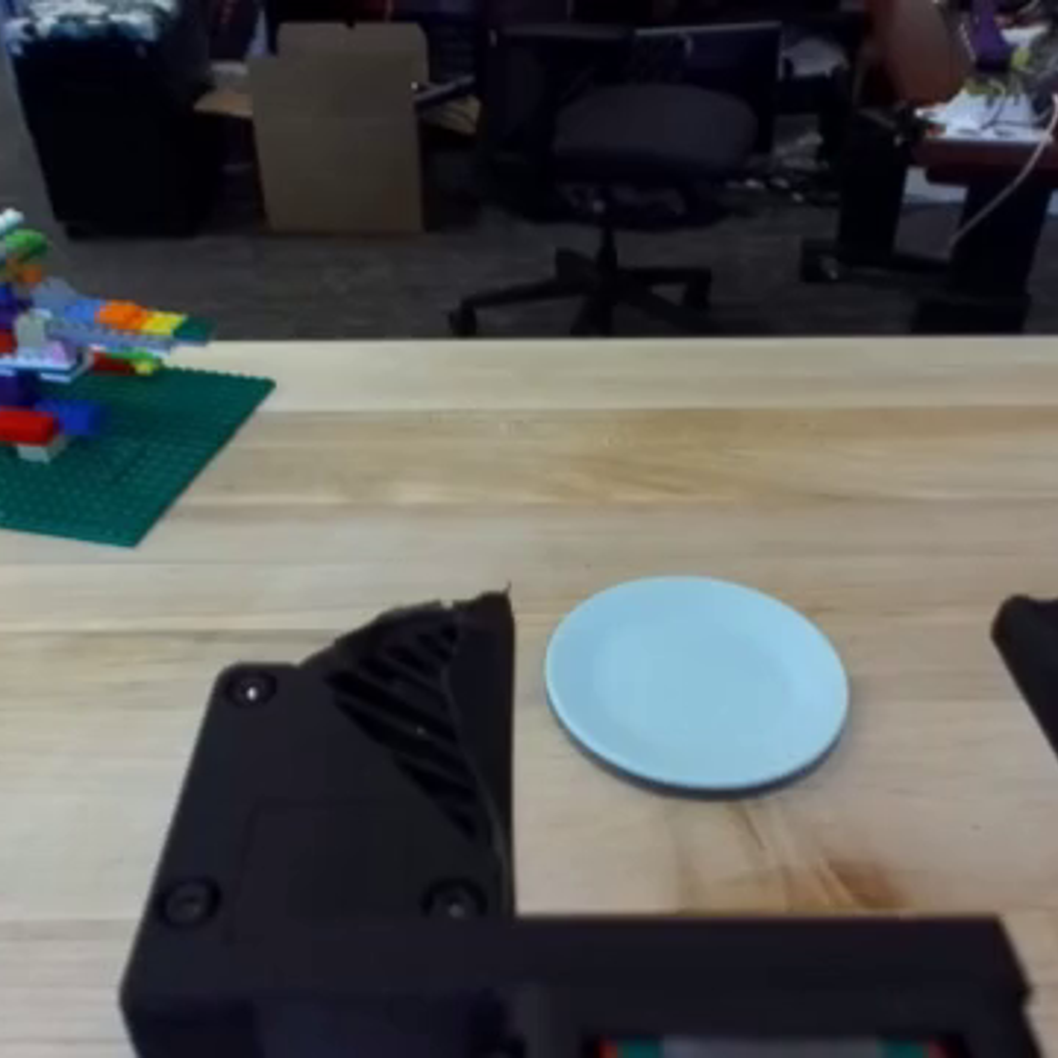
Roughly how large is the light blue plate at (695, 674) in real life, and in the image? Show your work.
True size ≈ 11.3 cm
Edges: (548, 684), (844, 684)
Size in the image = 844 − 548 = 296 px
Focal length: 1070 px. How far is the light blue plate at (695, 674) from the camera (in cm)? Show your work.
Depth = focal length × true size / size in the image = 1070 × 11.3 / 296 = 40.8 cm
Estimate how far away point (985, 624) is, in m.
0.447
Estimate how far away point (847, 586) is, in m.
0.468
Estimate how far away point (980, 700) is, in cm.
41.1
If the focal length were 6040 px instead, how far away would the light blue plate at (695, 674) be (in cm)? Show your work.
Depth = focal length × true size / size in the image = 6040 × 11.3 / 296 = 230.6 cm
